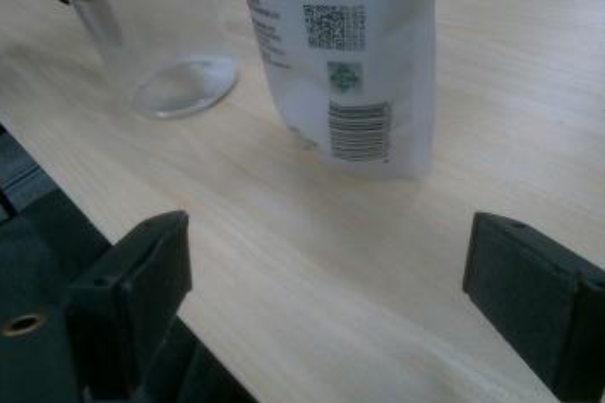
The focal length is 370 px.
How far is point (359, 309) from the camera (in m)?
0.139
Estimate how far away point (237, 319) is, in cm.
14.4
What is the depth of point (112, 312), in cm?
6.2
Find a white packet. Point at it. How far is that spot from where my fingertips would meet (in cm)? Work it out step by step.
Where the fingertips would meet: at (322, 227), depth ≈ 11.2 cm
White packet: at (347, 48), depth ≈ 12.9 cm
Forward = object depth − fingertip depth = 12.9 − 11.2 = 1.7 cm
Right of the fingertips ≈ 1.0 cm
Down from the fingertips ≈ -6.1 cm
Distance = √(forward² + right² + down²) = √(1.7² + 1.0² + (-6.1)²) = 6.4 cm
